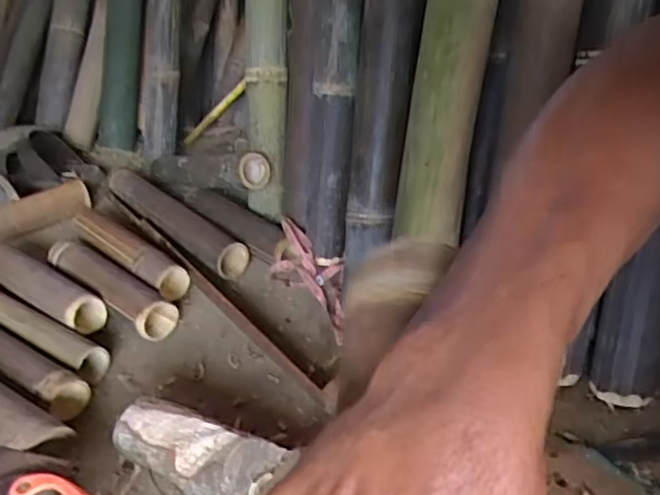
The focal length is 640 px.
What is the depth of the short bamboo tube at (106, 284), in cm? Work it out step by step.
Edge pixels: (54, 243), (172, 331)
Actual size ~ 21.0 cm
Apparent size = sqrt((172 - 54)**2 + (331 - 243)**2) = 147 px
Distance = focal length * actual size / apparent size = 640 * 21.0 / 147 = 91.4 cm
